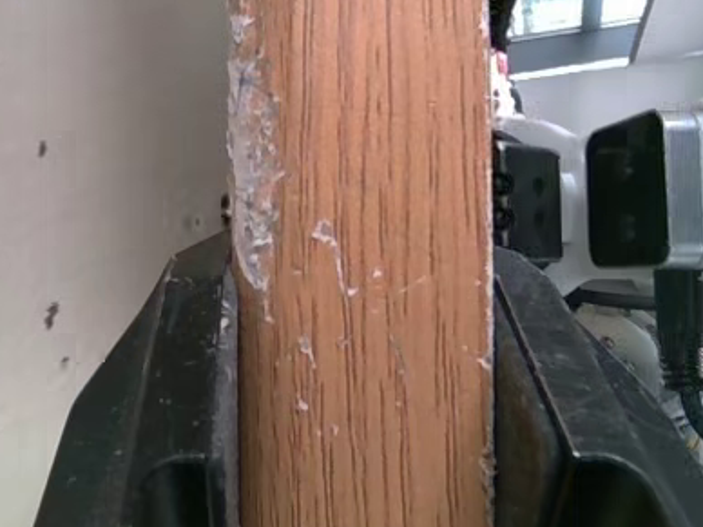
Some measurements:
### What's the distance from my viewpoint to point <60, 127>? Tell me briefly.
Depth: 123 millimeters.

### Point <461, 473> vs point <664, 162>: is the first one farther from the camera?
no

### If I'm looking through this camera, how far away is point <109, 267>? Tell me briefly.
Approximately 136 millimeters.

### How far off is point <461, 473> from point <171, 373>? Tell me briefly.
Best guess: 30 millimeters.

